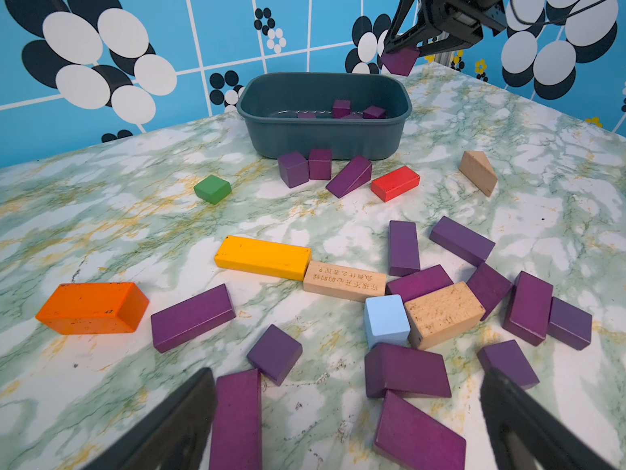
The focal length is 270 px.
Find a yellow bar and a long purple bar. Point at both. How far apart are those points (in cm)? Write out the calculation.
Yellow bar: pixel (266, 258), depth ≈ 26.6 cm
Long purple bar: pixel (188, 319), depth ≈ 22.2 cm
Offset in the image plane ≈ 6.7 cm
Depth offset = 26.6 - 22.2 = 4.4 cm
Total distance = sqrt(offset in the image plane^2 + depth offset^2) = sqrt(6.7^2 + 4.4^2) = 8.0 cm
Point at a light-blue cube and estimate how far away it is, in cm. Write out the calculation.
Pixel: (387, 327)
Edge pixels: (364, 324), (407, 319)
Apparent span = sqrt((407 - 364)^2 + (324 - 319)^2) = 43 px
Actual span ≈ 3.3 cm
Distance from the camera = focal length * actual span / apparent span = 270 * 3.3 / 43 = 20.7 cm
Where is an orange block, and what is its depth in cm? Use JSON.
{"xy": [83, 308], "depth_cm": 20.9}
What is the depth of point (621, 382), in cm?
21.2
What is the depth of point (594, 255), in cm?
29.7
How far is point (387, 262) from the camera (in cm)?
28.7
